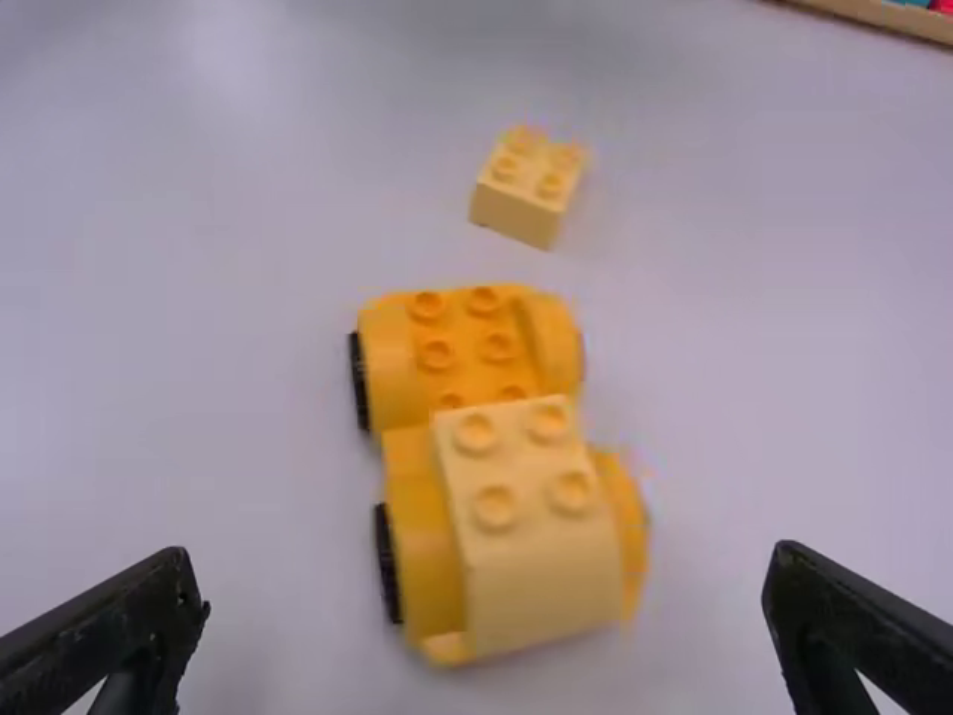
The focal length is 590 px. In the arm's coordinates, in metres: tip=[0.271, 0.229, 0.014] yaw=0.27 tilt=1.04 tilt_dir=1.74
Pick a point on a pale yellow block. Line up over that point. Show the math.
Pale yellow block: pixel (529, 522)
Where the gripper would land: (466, 602)
Error right in the picture ≈ 0.011 m
Error up in the picture ≈ 0.014 m
Picture right, in the arm's axes = (cos(yaw), sin(yaw)) = (cos(0.27), sin(0.27)) = (0.964, 0.267)
Picture up, in the arm's axes = (-sin(yaw), cos(yaw)) = (-0.267, 0.964)
Move = error right × picture right + error up × picture up = 0.011 × (0.964, 0.267) + 0.014 × (-0.267, 0.964) = (0.007, 0.016) m
Target = tip + move = (0.271, 0.229) + (0.007, 0.016) = (0.278, 0.245) m
Distance to move = √(0.007² + 0.016²) = 0.017 m
Lined up to begin with (within 0.02 m)? 0.017 < 0.02, so yes
